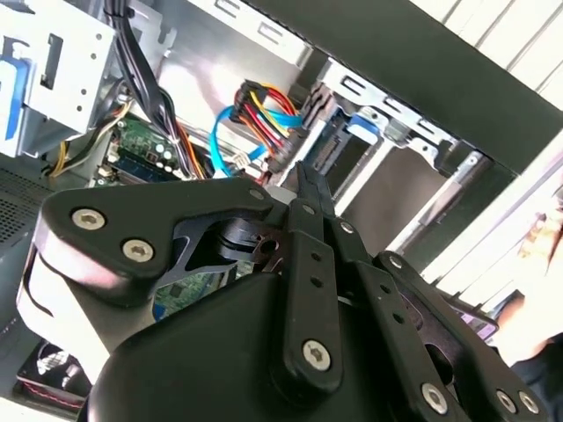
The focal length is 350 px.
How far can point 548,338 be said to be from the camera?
1.647 feet

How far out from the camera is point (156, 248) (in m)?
0.07

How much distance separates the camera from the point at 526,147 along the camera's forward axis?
18.0cm

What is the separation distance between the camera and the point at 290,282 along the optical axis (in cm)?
7.9

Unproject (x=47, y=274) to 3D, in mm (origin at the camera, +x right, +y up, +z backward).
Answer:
(-47, -13, -70)

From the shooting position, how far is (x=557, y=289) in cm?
40.2

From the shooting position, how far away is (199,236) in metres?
0.10

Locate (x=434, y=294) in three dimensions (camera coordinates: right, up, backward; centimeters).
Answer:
(4.9, -2.8, -11.1)

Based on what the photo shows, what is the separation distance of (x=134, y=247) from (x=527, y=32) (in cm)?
39.0

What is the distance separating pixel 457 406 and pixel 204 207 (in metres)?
0.07

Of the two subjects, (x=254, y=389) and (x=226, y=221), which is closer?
(x=254, y=389)

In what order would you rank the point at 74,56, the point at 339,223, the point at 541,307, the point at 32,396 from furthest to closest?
1. the point at 541,307
2. the point at 32,396
3. the point at 74,56
4. the point at 339,223

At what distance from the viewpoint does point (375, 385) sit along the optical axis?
0.238ft

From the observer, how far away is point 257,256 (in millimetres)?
113

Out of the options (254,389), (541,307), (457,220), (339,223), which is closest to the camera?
(254,389)

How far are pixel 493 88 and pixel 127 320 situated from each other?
18.5cm

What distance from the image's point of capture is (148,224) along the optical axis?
7.9 centimetres

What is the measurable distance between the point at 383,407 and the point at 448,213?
0.514 feet

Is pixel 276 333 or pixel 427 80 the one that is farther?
pixel 427 80

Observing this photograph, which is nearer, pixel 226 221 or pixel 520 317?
pixel 226 221

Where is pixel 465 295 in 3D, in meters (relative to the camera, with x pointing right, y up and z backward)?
(0.246, -0.116, -0.459)
